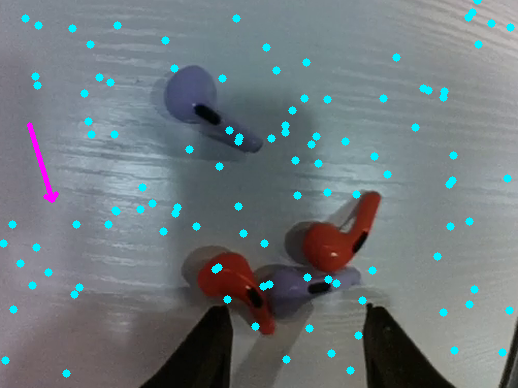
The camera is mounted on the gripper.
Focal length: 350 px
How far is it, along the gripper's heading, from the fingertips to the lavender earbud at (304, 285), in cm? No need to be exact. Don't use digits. one centimetre
